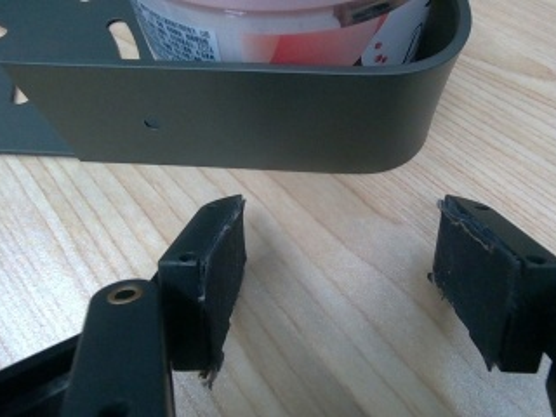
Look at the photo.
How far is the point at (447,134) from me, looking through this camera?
129 millimetres
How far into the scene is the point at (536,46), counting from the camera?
149 millimetres
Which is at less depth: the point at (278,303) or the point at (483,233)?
The point at (483,233)
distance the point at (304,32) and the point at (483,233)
59 millimetres
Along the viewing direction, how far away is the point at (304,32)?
87 millimetres
